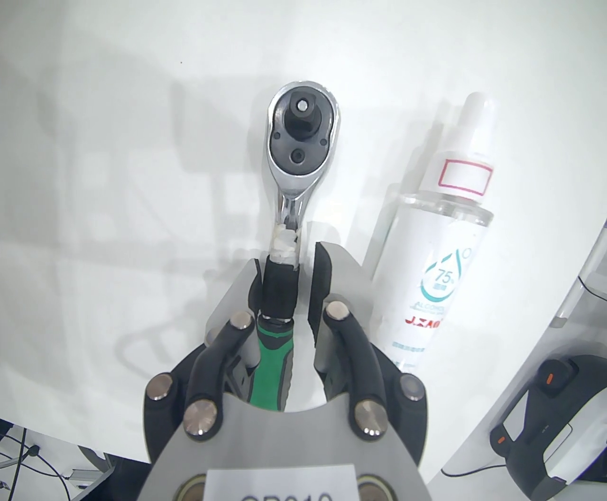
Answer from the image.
the surface at x=306, y=381 observed depth	162 millimeters
measured depth of the white spray bottle at x=440, y=265	96 millimeters
distance between the ratchet wrench at x=300, y=143 and the white spray bottle at x=440, y=265	79 millimeters
